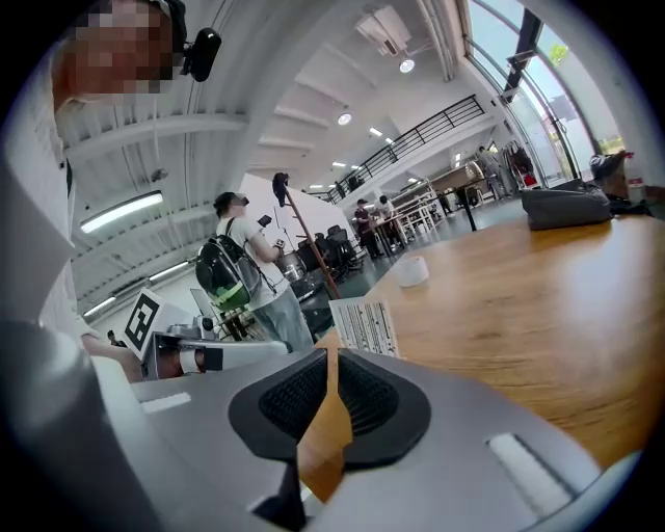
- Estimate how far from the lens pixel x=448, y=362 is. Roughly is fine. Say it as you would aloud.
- seventeen centimetres
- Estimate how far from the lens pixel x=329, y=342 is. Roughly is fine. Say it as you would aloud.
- thirty-seven centimetres
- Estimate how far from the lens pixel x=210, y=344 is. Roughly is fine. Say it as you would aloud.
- eleven centimetres
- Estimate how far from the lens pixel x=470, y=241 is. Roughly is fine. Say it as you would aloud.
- fifty-three centimetres
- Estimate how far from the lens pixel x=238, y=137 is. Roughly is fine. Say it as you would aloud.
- one hundred thirty-seven centimetres
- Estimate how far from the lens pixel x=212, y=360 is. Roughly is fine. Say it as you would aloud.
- eleven centimetres
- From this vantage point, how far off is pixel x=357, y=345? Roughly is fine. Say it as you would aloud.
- nineteen centimetres
